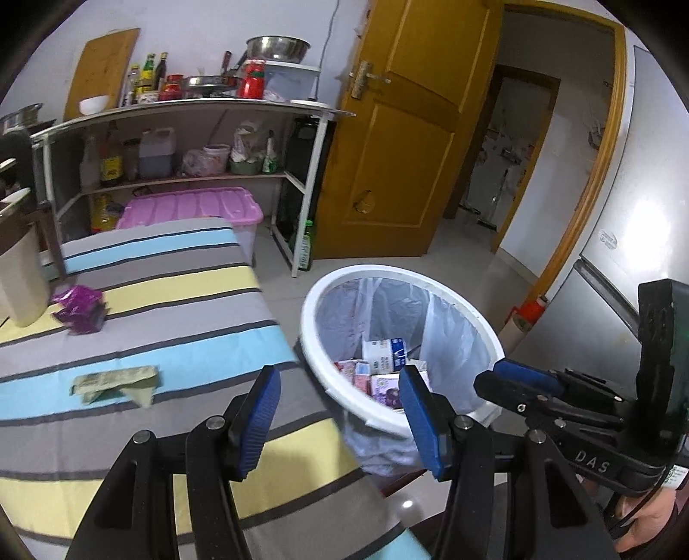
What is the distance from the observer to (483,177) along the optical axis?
8.761ft

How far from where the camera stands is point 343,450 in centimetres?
16.6

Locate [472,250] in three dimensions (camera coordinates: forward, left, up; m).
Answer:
(2.124, -1.169, 0.450)

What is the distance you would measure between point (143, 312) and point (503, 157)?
3.810m

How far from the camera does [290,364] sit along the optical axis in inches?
8.41

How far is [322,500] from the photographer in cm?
13.3

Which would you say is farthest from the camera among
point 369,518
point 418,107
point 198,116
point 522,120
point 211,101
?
point 522,120

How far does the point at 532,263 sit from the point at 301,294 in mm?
2124

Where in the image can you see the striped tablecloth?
(181,302)

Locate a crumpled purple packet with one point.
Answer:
[80, 309]

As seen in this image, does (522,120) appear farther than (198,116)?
Yes

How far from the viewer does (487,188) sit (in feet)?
9.231

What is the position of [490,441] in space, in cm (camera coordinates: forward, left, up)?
(6.3, -4.6, -4.3)

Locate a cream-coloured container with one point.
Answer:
(22, 284)

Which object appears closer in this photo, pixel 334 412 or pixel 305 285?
pixel 334 412

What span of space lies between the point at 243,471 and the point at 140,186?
1.259 meters

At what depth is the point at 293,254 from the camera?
1.170 metres

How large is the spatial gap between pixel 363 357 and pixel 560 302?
1.898 ft

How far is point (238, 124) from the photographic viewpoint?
3.164 feet

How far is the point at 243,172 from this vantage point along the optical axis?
0.982m

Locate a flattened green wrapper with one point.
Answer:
[115,382]
